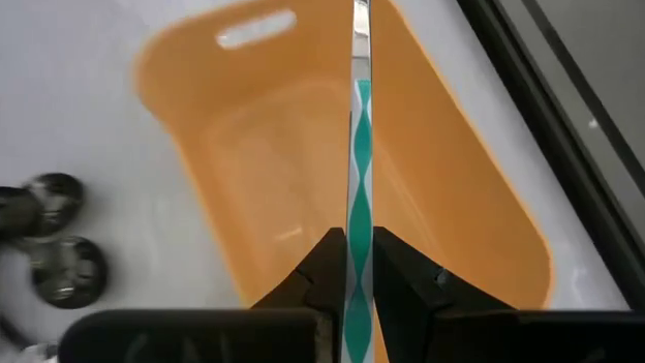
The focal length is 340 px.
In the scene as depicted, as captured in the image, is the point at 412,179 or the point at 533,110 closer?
the point at 412,179

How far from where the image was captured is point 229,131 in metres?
0.234

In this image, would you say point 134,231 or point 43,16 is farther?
point 43,16

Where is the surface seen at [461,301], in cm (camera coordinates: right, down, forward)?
(2.5, 2.2, 6.0)

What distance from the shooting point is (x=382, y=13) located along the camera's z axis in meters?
0.193

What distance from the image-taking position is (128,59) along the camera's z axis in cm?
24.7

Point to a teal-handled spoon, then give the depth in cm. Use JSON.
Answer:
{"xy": [360, 203], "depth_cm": 9.4}

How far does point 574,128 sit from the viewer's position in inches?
10.00

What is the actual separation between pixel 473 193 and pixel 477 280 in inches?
1.95

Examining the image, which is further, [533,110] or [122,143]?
[533,110]

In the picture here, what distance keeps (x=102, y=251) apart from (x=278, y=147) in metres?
0.127

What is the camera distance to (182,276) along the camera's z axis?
209mm

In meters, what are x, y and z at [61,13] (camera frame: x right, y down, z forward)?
(-0.197, -0.126, 0.250)

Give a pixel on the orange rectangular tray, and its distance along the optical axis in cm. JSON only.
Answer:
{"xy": [446, 203], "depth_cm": 20.9}

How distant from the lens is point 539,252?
0.507 ft

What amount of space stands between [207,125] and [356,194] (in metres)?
0.163

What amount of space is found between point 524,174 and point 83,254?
0.308 meters

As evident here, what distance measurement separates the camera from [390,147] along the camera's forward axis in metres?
0.238

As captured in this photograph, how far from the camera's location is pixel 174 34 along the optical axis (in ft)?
0.544
